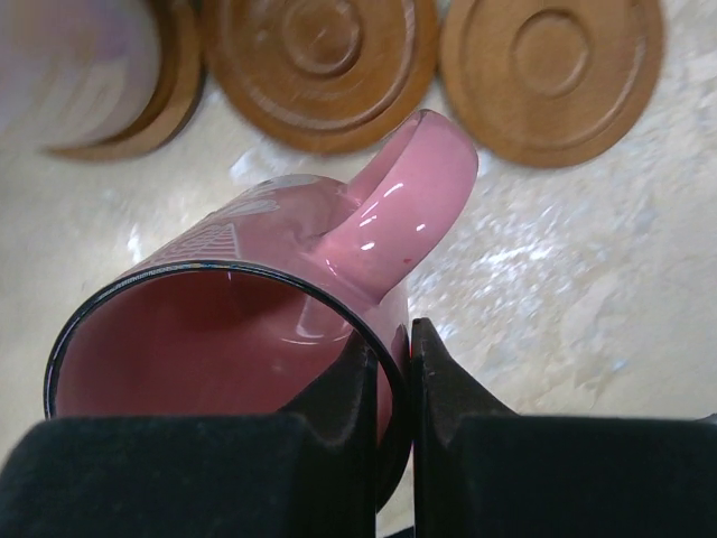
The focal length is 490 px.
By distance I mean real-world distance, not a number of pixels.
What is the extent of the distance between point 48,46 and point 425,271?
185mm

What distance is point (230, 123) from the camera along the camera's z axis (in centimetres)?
24.8

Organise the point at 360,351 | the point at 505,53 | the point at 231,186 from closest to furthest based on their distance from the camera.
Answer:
the point at 360,351, the point at 505,53, the point at 231,186

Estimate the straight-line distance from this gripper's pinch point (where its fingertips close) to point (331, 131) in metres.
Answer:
0.126

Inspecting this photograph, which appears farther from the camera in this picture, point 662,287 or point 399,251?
point 662,287

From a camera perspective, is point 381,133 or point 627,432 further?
point 381,133

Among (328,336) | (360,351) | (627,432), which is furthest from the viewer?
(328,336)

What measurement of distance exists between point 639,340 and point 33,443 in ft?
1.012

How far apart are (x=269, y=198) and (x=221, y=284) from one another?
1.45 inches

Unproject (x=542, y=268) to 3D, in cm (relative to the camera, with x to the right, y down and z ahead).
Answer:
(10.4, 0.0, 26.5)

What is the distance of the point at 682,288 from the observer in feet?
0.876

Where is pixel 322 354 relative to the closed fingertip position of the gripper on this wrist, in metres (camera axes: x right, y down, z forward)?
(-0.024, 0.013, 0.026)

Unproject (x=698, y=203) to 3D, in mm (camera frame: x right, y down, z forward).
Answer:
(188, -37, 253)

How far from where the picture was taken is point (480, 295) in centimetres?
27.1

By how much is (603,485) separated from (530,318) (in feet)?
0.848

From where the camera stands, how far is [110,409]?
13.3 centimetres

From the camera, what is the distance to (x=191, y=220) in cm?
26.2

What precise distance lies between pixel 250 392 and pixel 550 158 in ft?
0.595

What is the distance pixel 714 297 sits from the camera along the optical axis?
0.268 metres

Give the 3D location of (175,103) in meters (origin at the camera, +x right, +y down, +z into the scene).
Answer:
(-0.085, -0.077, 0.235)

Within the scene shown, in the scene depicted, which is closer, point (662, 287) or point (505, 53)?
point (505, 53)

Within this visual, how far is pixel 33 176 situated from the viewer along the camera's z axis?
0.257 m

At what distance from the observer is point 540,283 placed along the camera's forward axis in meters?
0.268

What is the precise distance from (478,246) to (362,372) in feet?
0.591

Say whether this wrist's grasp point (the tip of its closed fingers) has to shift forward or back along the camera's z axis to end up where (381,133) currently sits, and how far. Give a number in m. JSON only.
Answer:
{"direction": "forward", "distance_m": 0.090}

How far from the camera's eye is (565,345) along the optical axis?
0.913ft

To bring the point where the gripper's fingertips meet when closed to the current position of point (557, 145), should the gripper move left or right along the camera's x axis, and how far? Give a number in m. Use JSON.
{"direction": "right", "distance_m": 0.089}
